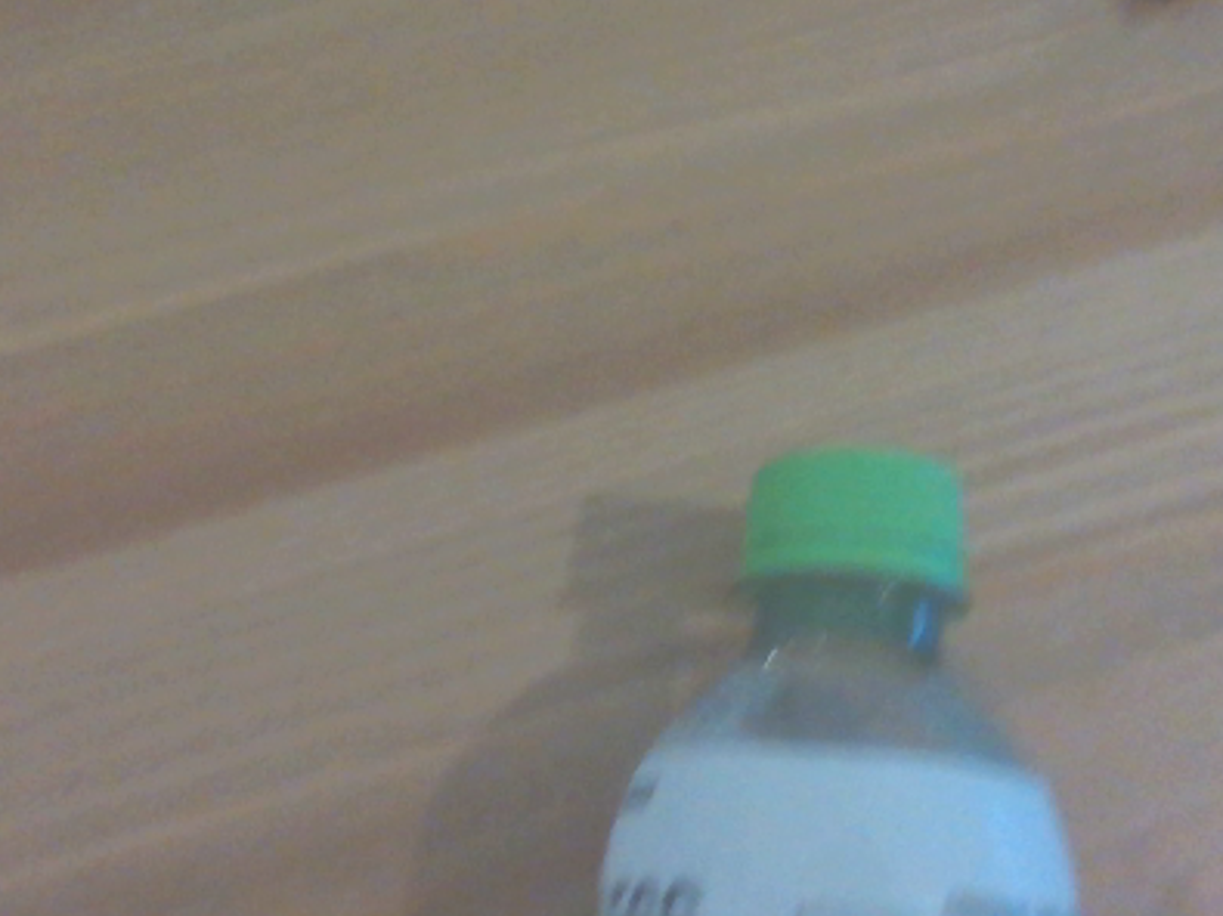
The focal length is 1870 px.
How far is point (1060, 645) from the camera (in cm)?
28.3
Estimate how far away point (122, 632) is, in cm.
28.0
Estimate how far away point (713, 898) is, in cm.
22.0
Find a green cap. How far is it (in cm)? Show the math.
Pixel: (853, 509)
Opposite edges: (752, 505), (961, 529)
Size in pixels = √((961 - 752)² + (529 - 505)²) = 210 px
True size ≈ 2.8 cm
Depth = focal length · true size / size in pixels = 1870 · 2.8 / 210 = 24.9 cm
